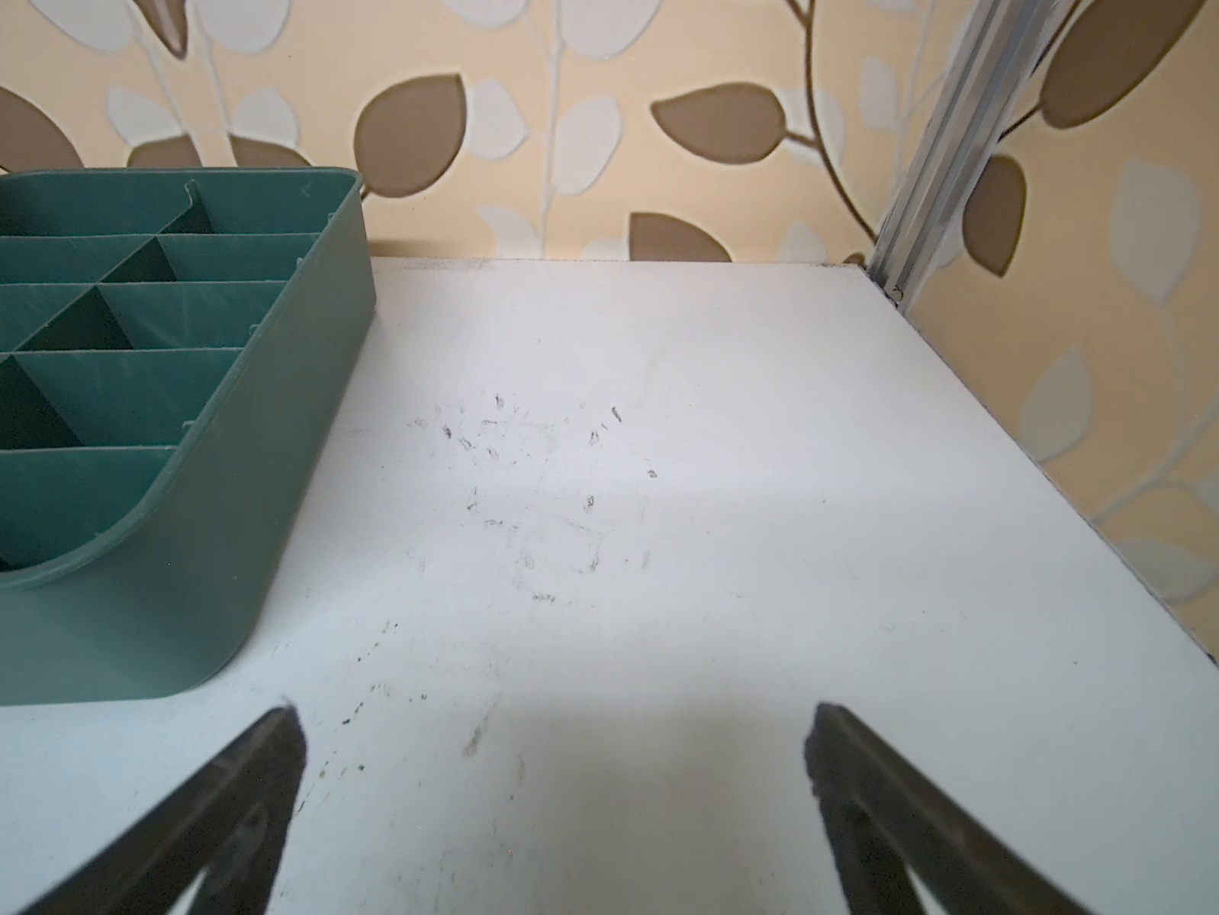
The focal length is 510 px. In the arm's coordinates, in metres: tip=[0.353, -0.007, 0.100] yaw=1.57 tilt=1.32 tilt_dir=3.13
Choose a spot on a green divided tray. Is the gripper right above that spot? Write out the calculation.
Green divided tray: pixel (122, 619)
Spot straight below the gripper: (540, 869)
Offset right in the picture ≈ -0.125 m
Offset up in the picture ≈ 0.047 m
Picture right, in the arm's axes = (cos(yaw), sin(yaw)) = (cos(1.57), sin(1.57)) = (0.001, 1.000)
Picture up, in the arm's axes = (-sin(yaw), cos(yaw)) = (-1.000, 0.001)
Move = offset right * picture right + offset up * picture up = -0.125 * (0.001, 1.000) + 0.047 * (-1.000, 0.001) = (-0.047, -0.125) m
New position = tip + move = (0.353, -0.007) + (-0.047, -0.125) = (0.306, -0.132) m
Length of the move = sqrt((-0.047)^2 + (-0.125)^2) = 0.134 m
Lined up (within 0.02 m)? 0.134 >= 0.02, so no
